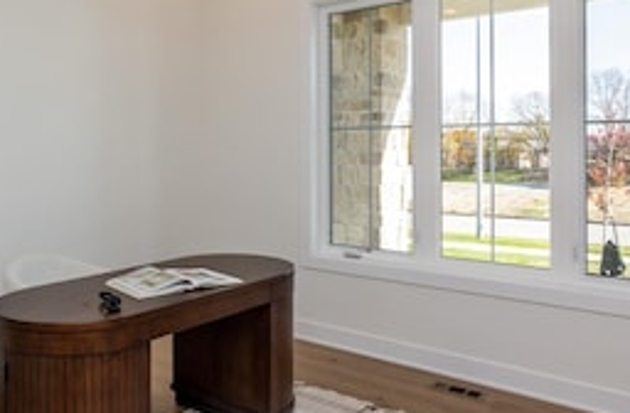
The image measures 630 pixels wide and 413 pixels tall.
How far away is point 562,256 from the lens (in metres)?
3.53

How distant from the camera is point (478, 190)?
3.76 m

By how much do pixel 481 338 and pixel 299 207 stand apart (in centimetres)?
136

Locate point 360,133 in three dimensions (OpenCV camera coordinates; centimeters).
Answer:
(25, -50, 417)

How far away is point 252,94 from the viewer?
4368mm

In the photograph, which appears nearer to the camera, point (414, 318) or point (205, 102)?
point (414, 318)

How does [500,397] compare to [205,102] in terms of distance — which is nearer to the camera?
[500,397]

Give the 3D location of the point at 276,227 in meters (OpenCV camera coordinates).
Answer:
(-0.31, 0.13, 4.33)

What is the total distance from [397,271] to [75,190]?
6.77ft

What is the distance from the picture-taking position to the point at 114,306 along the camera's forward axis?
79.9 inches

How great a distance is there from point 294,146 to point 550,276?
1.70 metres

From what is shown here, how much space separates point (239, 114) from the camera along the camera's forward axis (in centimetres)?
443

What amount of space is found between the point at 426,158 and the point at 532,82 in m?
0.71

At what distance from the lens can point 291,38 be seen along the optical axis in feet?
13.7

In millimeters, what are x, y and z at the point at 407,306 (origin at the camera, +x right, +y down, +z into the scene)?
(496, 578, 3881)

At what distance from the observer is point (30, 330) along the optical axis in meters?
1.85

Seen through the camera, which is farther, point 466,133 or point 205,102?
point 205,102

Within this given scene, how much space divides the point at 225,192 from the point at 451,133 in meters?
1.66

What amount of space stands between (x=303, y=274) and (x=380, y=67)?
4.78 feet

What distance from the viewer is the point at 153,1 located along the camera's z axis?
13.6 ft

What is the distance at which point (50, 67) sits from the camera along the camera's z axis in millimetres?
3482
